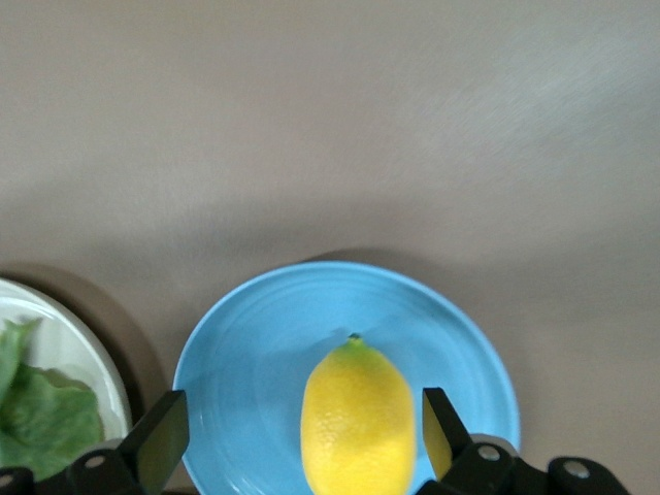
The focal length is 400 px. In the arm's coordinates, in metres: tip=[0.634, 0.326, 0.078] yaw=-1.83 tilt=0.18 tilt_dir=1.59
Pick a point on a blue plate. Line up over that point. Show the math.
Blue plate: at (248, 351)
Going straight down, the gripper lands at: (335, 326)
Error right in the image ≈ -0.055 m
Error up in the image ≈ -0.018 m
Image right, in the arm's axes = (cos(yaw), sin(yaw)) = (cos(-1.83), sin(-1.83)) = (-0.256, -0.967)
Image up, in the arm's axes = (-sin(yaw), cos(yaw)) = (0.967, -0.256)
Move = error right × image right + error up × image up = -0.055 × (-0.256, -0.967) + (-0.018) × (0.967, -0.256) = (-0.003, 0.058) m
New position = tip + move = (0.634, 0.326) + (-0.003, 0.058) = (0.631, 0.384) m
Distance to move = √((-0.003)² + 0.058²) = 0.058 m
Already lined up (within 0.02 m)? 0.058 ≥ 0.02, so no
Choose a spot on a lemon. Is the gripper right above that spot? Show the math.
Lemon: at (356, 423)
Going straight down, the gripper lands at: (335, 326)
Error right in the image ≈ 0.018 m
Error up in the image ≈ -0.025 m
Image right, in the arm's axes = (cos(yaw), sin(yaw)) = (cos(-1.83), sin(-1.83)) = (-0.256, -0.967)
Image up, in the arm's axes = (-sin(yaw), cos(yaw)) = (0.967, -0.256)
Move = error right × image right + error up × image up = 0.018 × (-0.256, -0.967) + (-0.025) × (0.967, -0.256) = (-0.029, -0.011) m
New position = tip + move = (0.634, 0.326) + (-0.029, -0.011) = (0.605, 0.315) m
Distance to move = √((-0.029)² + (-0.011)²) = 0.031 m
Lined up (within 0.02 m)? 0.031 ≥ 0.02, so no
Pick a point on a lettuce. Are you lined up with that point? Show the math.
Lettuce: at (41, 423)
Going straight down, the gripper lands at: (335, 326)
Error right in the image ≈ -0.205 m
Error up in the image ≈ -0.075 m
Image right, in the arm's axes = (cos(yaw), sin(yaw)) = (cos(-1.83), sin(-1.83)) = (-0.256, -0.967)
Image up, in the arm's axes = (-sin(yaw), cos(yaw)) = (0.967, -0.256)
Move = error right × image right + error up × image up = -0.205 × (-0.256, -0.967) + (-0.075) × (0.967, -0.256) = (-0.020, 0.217) m
New position = tip + move = (0.634, 0.326) + (-0.020, 0.217) = (0.614, 0.543) m
Distance to move = √((-0.020)² + 0.217²) = 0.218 m
Lined up (within 0.02 m)? 0.218 ≥ 0.02, so no
